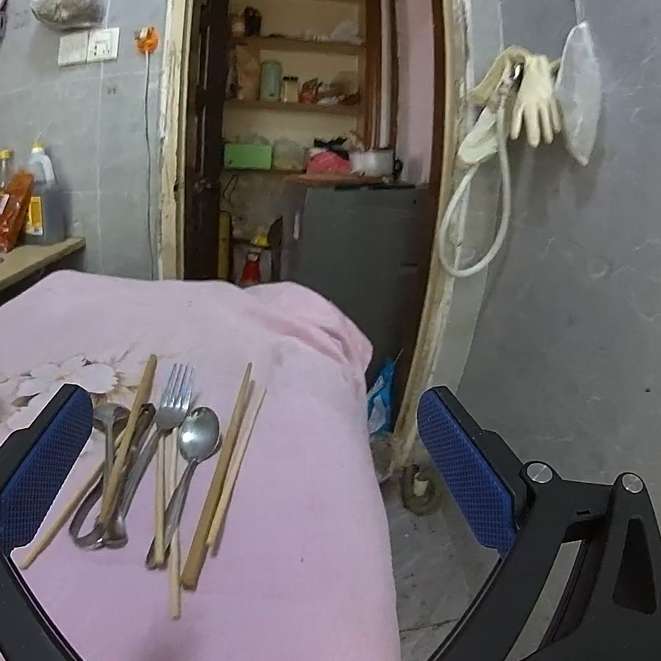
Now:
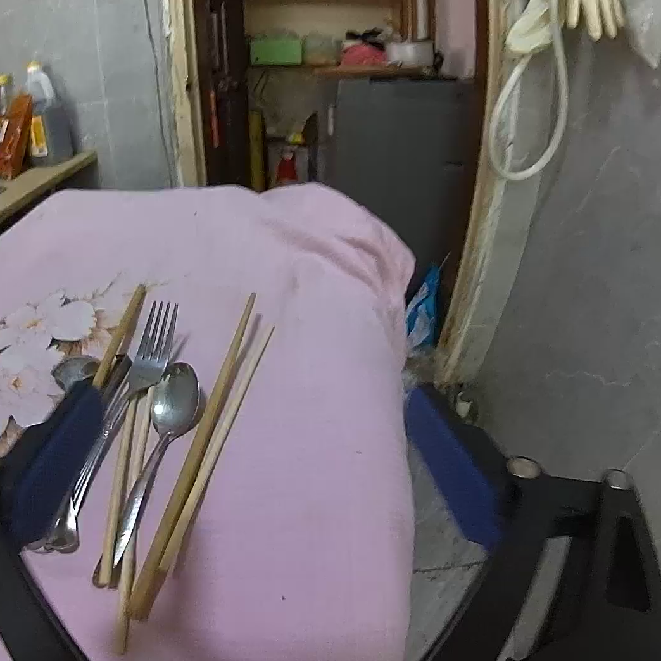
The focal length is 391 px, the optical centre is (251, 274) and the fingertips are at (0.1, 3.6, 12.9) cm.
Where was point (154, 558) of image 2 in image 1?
[198, 543]
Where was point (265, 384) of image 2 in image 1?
[265, 427]
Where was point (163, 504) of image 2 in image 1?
[199, 506]
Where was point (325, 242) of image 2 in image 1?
[302, 328]
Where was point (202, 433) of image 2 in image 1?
[225, 455]
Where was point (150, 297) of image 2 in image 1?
[164, 363]
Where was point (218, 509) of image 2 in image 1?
[242, 508]
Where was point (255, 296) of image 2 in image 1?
[251, 365]
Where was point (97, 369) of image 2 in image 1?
[128, 415]
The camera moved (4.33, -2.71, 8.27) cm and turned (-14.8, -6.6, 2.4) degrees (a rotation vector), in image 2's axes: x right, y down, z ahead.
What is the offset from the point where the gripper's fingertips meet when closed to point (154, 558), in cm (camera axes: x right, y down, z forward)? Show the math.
Same point in image 1: (198, 543)
Lens distortion: too large to triangulate
Estimated depth ≈ 13.8 cm
Right of the camera ≈ -4.4 cm
Down from the camera ≈ 12.9 cm
Offset = (right, down, depth) - fingertips = (-4.4, 12.9, 13.8) - (0.1, 3.6, 12.9) = (-4.5, 9.3, 0.9) cm
If I closed now, would that point be between the fingertips? no
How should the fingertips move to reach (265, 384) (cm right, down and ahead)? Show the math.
Same point in image 1: (265, 427)
Lens distortion: too large to triangulate
Estimated depth ≈ 23.9 cm
Right of the camera ≈ 0.9 cm
Down from the camera ≈ 6.9 cm
Offset = (right, down, depth) - fingertips = (0.9, 6.9, 23.9) - (0.1, 3.6, 12.9) = (0.8, 3.3, 11.0) cm
If I closed now, would that point be between the fingertips? no
